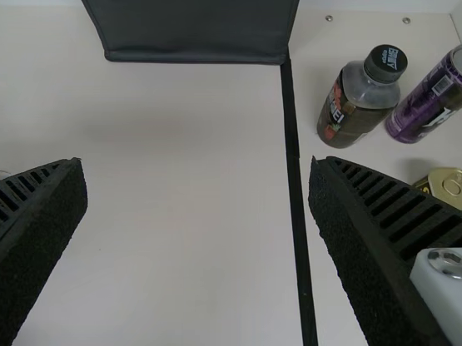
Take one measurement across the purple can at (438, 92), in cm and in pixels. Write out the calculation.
True size ≈ 5.7 cm
Edges: (425, 75), (454, 112)
Size in pixels = √((454 − 425)² + (112 − 75)²) = 47 px
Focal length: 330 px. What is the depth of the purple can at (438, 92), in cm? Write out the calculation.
Depth = focal length × true size / size in pixels = 330 × 5.7 / 47 = 40.0 cm
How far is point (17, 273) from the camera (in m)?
0.073
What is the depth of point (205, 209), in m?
0.441
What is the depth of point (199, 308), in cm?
38.9
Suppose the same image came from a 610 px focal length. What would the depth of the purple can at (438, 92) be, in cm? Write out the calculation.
Depth = focal length × true size / size in pixels = 610 × 5.7 / 47 = 74.0 cm
